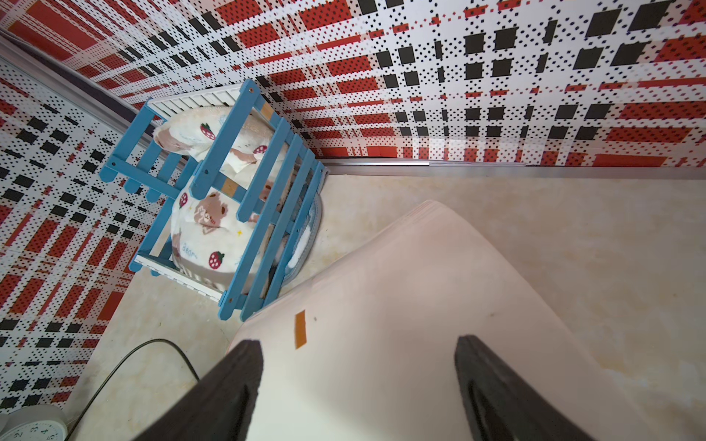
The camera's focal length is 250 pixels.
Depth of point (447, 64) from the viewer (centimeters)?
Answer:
31.2
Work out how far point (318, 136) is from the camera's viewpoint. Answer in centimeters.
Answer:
53.2
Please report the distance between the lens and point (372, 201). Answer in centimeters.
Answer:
45.0
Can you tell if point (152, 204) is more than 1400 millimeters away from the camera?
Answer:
No.
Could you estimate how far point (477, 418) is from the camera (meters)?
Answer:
0.083
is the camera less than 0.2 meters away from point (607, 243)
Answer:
No.
